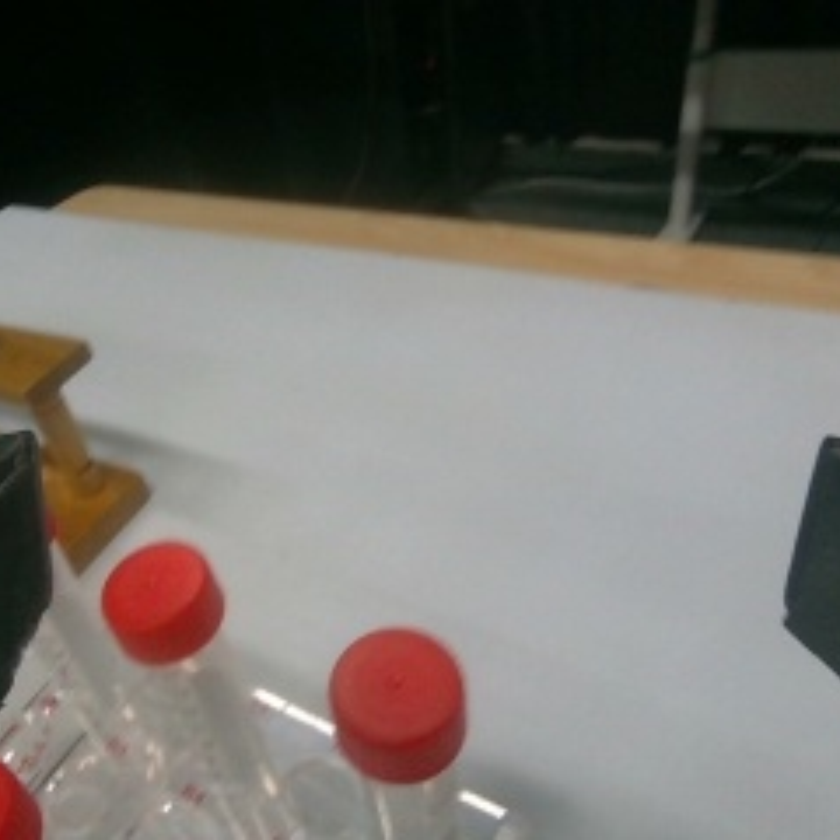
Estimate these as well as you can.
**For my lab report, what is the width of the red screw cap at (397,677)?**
about 1.9 cm

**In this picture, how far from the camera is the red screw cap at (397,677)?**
about 11.5 cm

